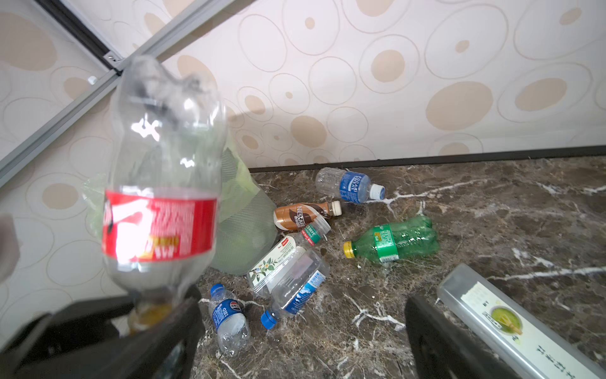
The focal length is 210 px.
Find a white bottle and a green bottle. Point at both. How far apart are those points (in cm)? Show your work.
White bottle: at (232, 328), depth ~ 41.4 cm
Green bottle: at (394, 241), depth ~ 36.3 cm
Gap across the image ~ 34.1 cm
Depth gap = 41.4 - 36.3 = 5.1 cm
Total distance = sqrt(gap across the image**2 + depth gap**2) = sqrt(34.1**2 + 5.1**2) = 34.5 cm
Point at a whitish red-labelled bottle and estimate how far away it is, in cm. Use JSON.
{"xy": [163, 191], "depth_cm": 10.8}
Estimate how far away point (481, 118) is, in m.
0.410
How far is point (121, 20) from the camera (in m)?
0.481
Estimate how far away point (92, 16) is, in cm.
49.8
